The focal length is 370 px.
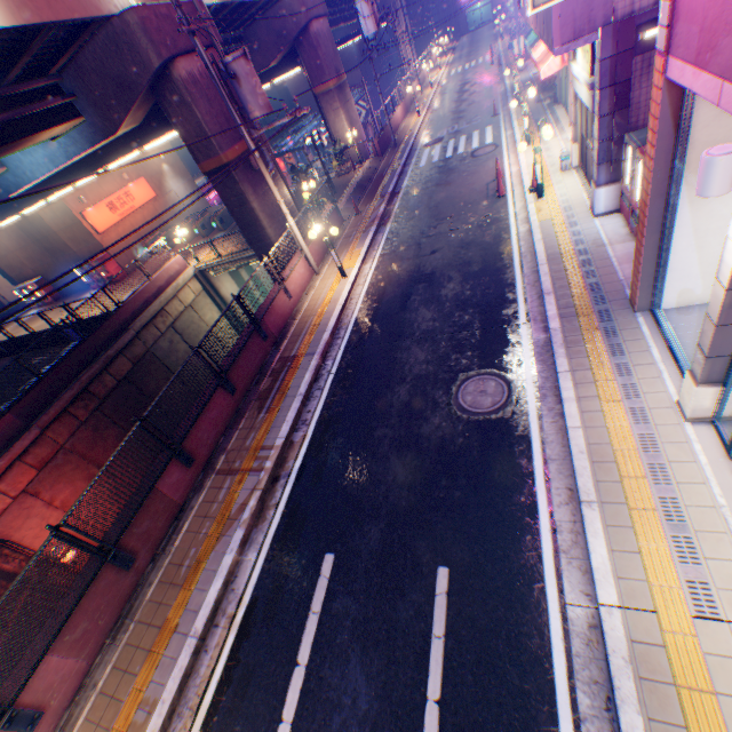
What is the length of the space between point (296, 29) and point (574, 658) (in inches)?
1140

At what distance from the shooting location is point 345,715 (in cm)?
506

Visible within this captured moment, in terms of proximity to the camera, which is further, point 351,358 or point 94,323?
point 94,323

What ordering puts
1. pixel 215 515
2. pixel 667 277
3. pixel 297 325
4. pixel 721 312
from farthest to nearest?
pixel 297 325, pixel 215 515, pixel 667 277, pixel 721 312

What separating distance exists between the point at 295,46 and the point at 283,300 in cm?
1906

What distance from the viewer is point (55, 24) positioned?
9.43m

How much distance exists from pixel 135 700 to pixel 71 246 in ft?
101

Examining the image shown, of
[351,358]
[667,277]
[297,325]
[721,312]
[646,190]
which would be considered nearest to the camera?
[721,312]

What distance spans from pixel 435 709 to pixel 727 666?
337cm

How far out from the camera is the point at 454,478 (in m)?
6.92

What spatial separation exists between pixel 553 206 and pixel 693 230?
253 inches

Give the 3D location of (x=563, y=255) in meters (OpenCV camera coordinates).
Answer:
(5.46, -3.06, 10.13)

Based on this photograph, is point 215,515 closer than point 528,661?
No

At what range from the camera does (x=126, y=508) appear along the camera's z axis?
7910 mm

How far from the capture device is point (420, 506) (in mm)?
6793

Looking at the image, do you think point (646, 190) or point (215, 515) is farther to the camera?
point (215, 515)

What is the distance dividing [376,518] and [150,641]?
4.65 meters

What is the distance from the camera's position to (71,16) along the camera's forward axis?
9727 mm

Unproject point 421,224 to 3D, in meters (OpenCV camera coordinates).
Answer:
(2.36, -6.01, 15.57)

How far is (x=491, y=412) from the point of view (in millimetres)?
7664

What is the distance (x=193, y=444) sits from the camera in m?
9.17

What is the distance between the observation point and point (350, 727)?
495cm

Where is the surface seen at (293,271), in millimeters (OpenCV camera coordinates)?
(-2704, -3513, 13625)
